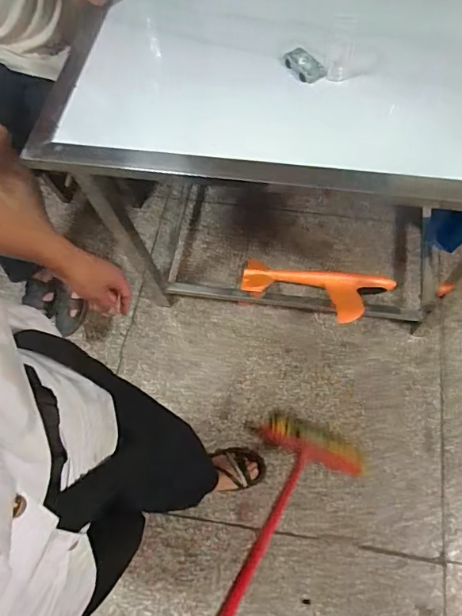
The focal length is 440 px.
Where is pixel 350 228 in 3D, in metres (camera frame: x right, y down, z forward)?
(0.393, -0.259, 1.401)

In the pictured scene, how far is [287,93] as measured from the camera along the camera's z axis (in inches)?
32.77

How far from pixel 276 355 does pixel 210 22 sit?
2.701ft

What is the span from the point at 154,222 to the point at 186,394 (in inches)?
22.60

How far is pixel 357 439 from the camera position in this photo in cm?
114.8

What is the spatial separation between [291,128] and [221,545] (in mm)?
986

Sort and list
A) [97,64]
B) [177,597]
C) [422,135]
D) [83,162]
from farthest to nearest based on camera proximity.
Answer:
[177,597] > [97,64] > [422,135] > [83,162]

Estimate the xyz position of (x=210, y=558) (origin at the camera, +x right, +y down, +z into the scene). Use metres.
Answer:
(-0.045, 0.601, 1.097)

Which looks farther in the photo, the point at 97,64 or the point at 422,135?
the point at 97,64

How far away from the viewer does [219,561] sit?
3.579 feet

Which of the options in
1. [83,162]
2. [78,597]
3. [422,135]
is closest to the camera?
[78,597]

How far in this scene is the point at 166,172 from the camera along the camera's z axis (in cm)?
68.6

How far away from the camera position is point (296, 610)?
1.030m

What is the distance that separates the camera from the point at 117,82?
0.962 metres

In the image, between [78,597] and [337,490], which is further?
[337,490]

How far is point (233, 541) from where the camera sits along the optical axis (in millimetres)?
1102

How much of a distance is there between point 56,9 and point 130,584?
1308 millimetres

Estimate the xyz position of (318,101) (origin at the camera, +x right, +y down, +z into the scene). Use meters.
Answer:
(0.171, -0.398, 0.822)

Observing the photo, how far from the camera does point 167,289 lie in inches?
49.39

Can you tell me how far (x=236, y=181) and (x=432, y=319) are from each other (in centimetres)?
83.8

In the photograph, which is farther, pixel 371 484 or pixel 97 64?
pixel 371 484

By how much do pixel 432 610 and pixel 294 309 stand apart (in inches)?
30.92

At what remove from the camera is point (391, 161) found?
35.85 inches
